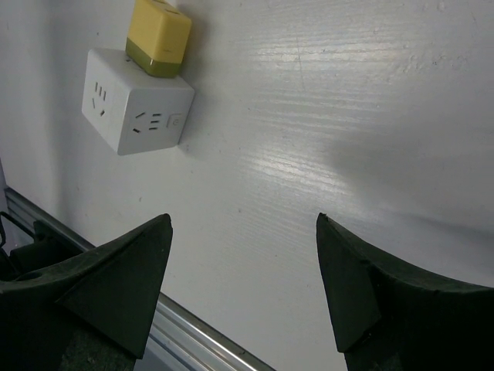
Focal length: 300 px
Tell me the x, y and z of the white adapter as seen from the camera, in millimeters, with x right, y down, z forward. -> -83, -52, 218
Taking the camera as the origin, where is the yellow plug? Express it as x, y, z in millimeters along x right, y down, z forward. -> -64, -106, 206
